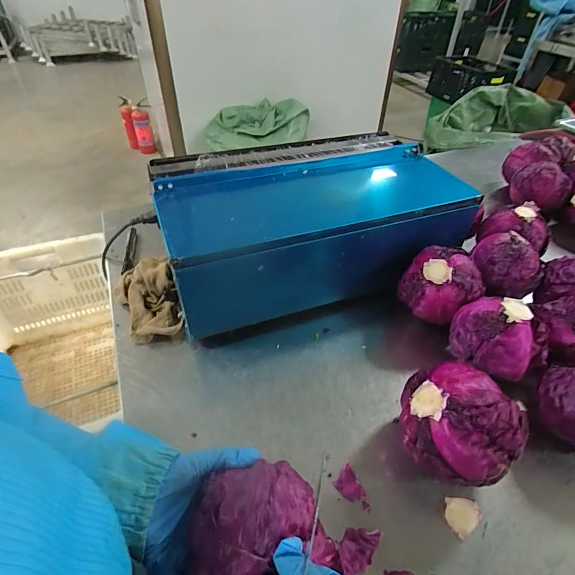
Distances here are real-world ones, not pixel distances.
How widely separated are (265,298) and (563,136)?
1113 mm

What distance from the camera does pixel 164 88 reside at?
199.4 centimetres

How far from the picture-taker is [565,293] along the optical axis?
1.875ft

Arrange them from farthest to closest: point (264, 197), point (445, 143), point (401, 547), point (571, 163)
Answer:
point (445, 143)
point (571, 163)
point (264, 197)
point (401, 547)

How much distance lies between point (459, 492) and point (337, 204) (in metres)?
0.425

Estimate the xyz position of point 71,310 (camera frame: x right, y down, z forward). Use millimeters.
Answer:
(-673, 70, 1134)

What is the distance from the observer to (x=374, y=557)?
36.9 cm

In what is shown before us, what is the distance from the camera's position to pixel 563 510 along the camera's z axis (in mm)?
410

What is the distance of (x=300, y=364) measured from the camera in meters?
0.544

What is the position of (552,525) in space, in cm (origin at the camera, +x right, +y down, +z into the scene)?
(29.0, 26.1, 39.7)

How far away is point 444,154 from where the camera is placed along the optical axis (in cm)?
125.8

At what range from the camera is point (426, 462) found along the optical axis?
0.395 metres

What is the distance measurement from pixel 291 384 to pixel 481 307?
0.933ft

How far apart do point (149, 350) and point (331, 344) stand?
0.282m

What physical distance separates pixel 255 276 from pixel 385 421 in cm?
26.3

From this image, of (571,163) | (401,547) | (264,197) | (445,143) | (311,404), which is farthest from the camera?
(445,143)

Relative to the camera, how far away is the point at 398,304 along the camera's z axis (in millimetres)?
631

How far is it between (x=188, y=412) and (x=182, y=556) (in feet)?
0.591

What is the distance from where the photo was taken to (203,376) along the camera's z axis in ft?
1.726

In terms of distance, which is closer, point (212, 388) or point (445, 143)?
point (212, 388)

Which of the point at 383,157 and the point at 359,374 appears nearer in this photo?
the point at 359,374

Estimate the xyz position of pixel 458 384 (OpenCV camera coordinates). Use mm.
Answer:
(184, 105, 391)

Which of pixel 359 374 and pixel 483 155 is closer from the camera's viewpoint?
pixel 359 374
